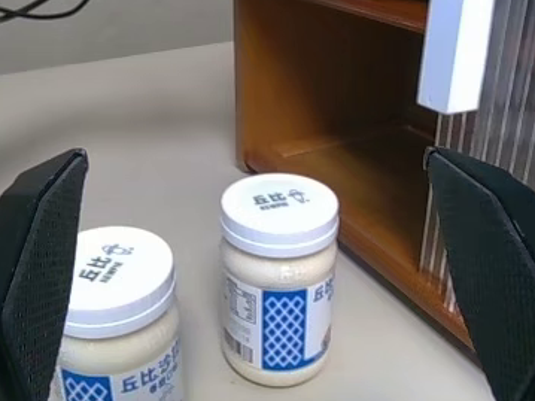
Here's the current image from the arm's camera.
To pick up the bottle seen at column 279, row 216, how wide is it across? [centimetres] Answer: 5.0
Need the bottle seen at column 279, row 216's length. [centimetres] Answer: 10.0
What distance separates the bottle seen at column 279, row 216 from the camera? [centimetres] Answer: 26.3
